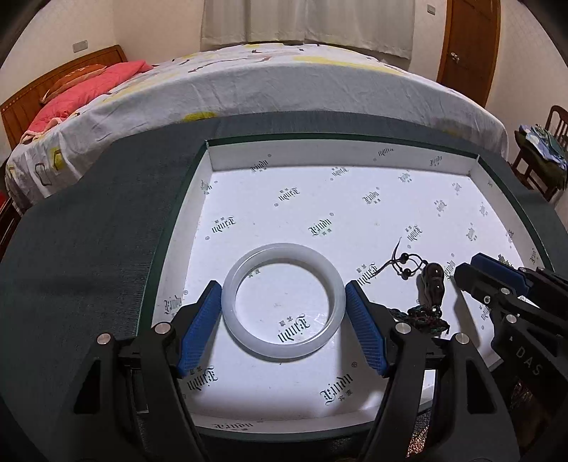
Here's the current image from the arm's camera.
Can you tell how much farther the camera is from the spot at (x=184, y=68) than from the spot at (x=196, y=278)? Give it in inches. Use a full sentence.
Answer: The distance from the camera to the spot at (x=184, y=68) minus the distance to the spot at (x=196, y=278) comes out to 14.6 inches.
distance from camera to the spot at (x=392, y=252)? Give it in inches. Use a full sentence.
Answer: The range from the camera to the spot at (x=392, y=252) is 5.6 inches.
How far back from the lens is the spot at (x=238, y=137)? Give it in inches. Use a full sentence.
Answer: The camera is separated from the spot at (x=238, y=137) by 7.2 inches.
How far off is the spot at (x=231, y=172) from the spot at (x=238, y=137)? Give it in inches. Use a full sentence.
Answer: As the crow flies, the spot at (x=238, y=137) to the spot at (x=231, y=172) is 1.4 inches.
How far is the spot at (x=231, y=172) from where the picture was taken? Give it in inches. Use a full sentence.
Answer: The estimated depth of the spot at (x=231, y=172) from the camera is 7.8 inches.
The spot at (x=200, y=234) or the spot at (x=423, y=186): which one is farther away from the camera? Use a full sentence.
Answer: Between the spot at (x=200, y=234) and the spot at (x=423, y=186), the object deeper in the scene is the spot at (x=423, y=186).
